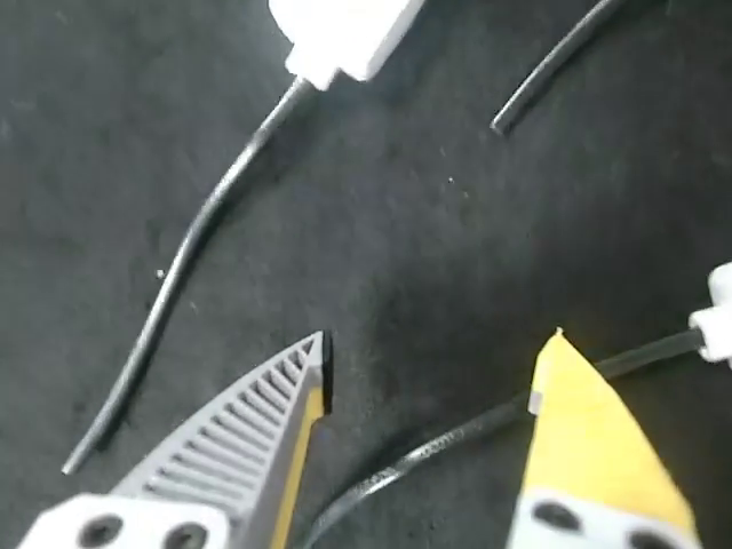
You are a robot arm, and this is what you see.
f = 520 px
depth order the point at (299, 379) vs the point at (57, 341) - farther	The point at (57, 341)
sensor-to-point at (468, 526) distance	5.9 inches
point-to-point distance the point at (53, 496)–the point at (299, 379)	4.7 inches
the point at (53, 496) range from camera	6.8 inches
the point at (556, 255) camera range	5.6 inches
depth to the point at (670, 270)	5.5 inches
